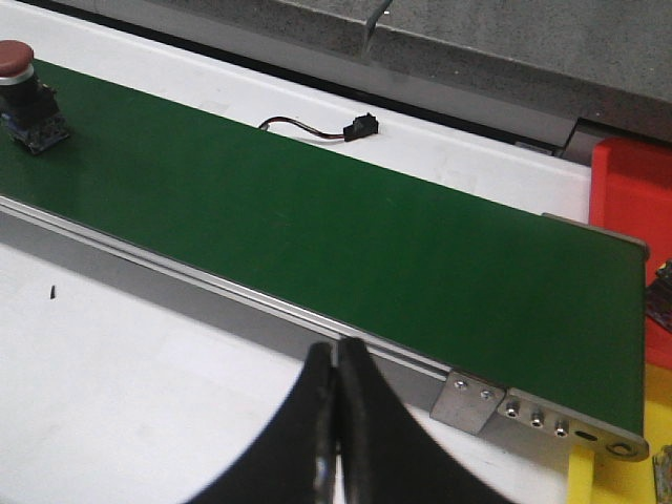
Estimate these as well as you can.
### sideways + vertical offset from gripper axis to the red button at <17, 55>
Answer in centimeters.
Shift 22.1 cm to the left and 6.4 cm up.

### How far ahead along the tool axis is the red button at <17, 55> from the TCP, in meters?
Approx. 0.278 m.

